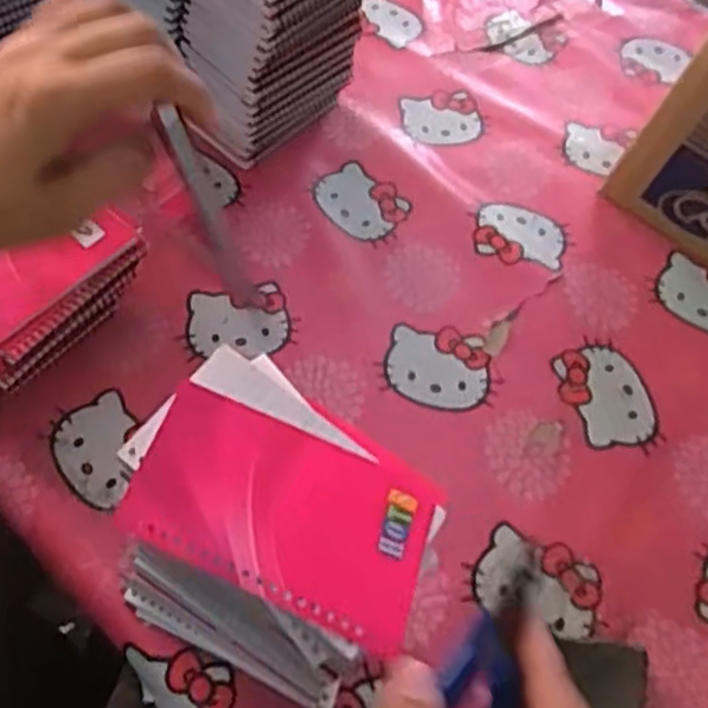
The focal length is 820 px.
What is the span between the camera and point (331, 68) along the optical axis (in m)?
0.715

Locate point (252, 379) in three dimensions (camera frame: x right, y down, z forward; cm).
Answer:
(-5.3, 1.1, 41.6)

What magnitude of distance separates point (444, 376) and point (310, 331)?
10.7 centimetres

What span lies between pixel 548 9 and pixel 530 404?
0.491m

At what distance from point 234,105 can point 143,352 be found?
0.224m

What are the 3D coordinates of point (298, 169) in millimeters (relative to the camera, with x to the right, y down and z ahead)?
(-52, -170, 741)

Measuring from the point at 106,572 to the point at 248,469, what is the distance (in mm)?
205

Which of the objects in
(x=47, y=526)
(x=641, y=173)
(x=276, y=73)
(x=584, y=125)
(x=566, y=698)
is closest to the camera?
(x=566, y=698)

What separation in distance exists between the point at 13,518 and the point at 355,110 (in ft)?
1.577

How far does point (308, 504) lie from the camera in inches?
15.41

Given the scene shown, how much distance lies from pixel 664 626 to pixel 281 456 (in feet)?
1.121

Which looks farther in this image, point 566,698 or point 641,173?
point 641,173

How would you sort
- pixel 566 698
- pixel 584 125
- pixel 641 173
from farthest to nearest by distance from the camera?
pixel 584 125 → pixel 641 173 → pixel 566 698

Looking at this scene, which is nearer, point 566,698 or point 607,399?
point 566,698

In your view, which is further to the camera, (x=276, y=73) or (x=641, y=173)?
(x=641, y=173)

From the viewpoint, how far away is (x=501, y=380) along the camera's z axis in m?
0.683

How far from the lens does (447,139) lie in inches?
31.51

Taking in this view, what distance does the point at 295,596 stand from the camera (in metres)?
0.369

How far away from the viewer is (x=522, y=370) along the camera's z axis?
2.267ft

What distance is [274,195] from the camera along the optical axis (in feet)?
2.363

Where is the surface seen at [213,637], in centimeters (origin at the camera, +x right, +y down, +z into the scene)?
(-9.0, 17.0, 52.4)

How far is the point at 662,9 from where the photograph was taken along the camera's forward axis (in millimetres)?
960

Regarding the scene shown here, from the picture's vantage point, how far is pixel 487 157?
79.6cm
